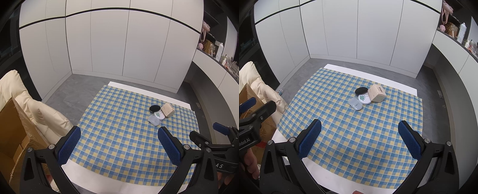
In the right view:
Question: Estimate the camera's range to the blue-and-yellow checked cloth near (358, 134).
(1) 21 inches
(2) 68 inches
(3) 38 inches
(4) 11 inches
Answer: 4

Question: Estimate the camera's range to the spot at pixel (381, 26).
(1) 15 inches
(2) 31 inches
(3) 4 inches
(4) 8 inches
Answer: 2

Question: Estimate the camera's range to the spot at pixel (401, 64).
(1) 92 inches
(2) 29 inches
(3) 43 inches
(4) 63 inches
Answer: 3

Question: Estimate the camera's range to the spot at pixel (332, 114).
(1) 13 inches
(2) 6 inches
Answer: 1

